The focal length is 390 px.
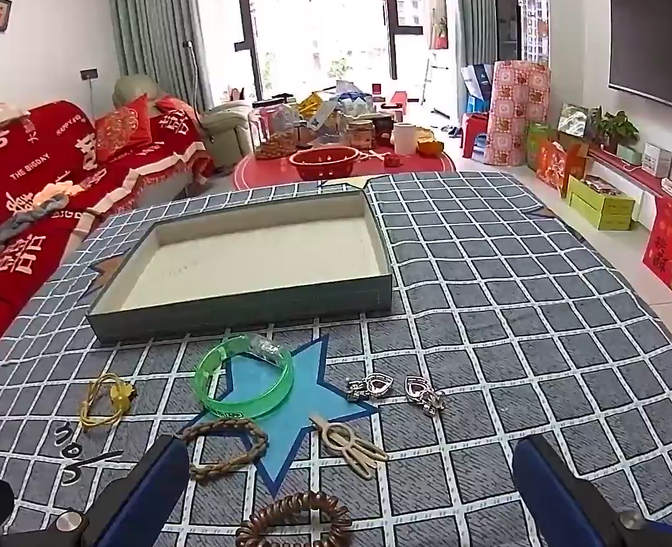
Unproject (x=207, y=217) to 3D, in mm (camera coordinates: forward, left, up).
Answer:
(493, 171, 78)

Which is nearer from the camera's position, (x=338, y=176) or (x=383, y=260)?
(x=383, y=260)

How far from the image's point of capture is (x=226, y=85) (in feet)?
12.887

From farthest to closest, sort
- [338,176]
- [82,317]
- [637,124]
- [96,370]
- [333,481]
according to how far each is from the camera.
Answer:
[637,124] → [338,176] → [82,317] → [96,370] → [333,481]

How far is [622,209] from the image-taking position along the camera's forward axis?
5.111 feet

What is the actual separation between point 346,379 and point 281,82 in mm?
4965

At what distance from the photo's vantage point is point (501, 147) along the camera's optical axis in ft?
7.963

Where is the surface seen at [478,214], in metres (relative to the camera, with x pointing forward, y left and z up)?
(0.486, -0.189, 0.083)

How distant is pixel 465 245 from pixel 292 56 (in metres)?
4.792

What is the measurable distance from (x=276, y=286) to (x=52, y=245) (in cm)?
106.8

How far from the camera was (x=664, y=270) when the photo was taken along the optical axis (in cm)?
119.9

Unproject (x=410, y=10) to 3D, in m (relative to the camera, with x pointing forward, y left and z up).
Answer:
(3.985, -0.878, 3.375)

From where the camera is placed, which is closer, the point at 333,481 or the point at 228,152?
the point at 333,481

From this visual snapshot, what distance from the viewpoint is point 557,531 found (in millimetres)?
63

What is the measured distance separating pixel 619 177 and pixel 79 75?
371.7 cm

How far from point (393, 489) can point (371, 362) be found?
105mm

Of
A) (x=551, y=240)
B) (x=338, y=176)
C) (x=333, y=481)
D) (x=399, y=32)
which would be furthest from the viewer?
(x=399, y=32)

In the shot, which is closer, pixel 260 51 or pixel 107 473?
pixel 107 473

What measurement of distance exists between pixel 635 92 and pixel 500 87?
3.198 feet

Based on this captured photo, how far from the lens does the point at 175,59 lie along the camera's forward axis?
290.8 centimetres

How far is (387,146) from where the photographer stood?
1.306m

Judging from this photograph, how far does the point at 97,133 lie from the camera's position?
6.605 feet

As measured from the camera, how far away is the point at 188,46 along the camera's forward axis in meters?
2.856
